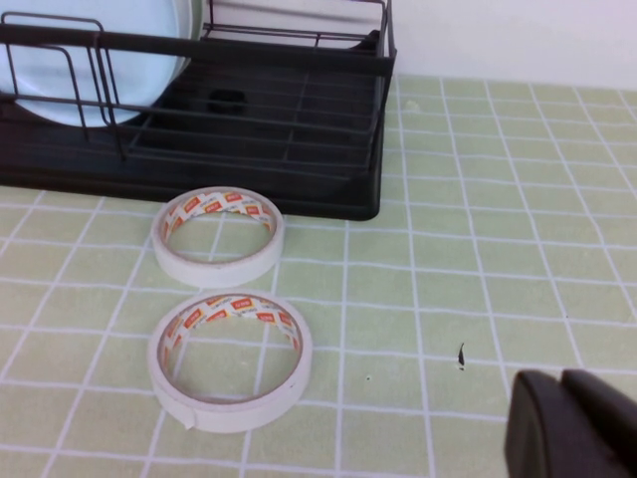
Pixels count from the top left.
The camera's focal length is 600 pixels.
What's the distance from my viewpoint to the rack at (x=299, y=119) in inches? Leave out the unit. 21.7
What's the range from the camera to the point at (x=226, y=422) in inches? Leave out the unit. 12.6
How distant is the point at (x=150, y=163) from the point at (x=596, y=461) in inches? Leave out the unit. 16.8
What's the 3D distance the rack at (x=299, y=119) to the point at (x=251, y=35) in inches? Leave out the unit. 8.1
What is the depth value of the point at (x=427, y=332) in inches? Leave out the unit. 15.3
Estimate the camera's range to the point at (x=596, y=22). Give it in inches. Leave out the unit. 25.4
